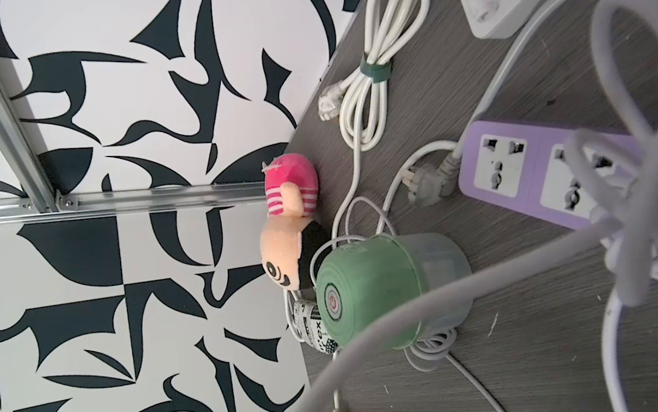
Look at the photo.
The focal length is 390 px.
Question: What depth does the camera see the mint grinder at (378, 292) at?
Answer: 288 millimetres

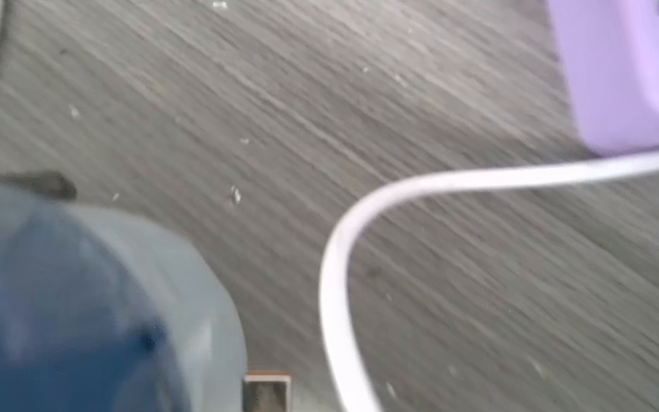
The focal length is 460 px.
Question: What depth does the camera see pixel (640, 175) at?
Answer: 128 millimetres

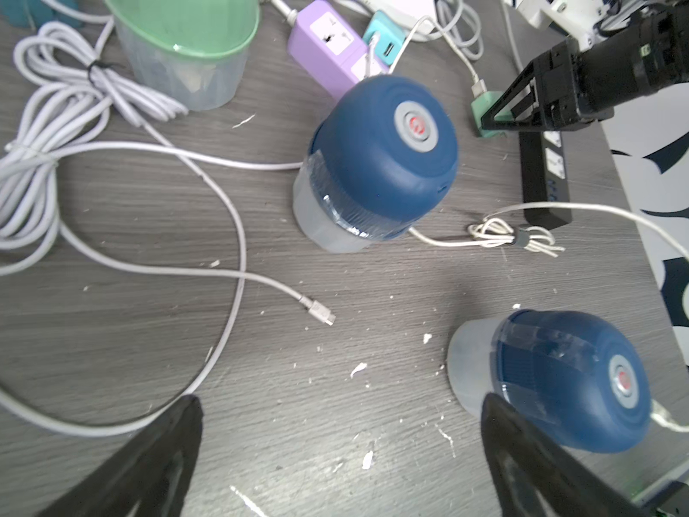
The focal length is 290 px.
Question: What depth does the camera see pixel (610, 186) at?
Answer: 533 millimetres

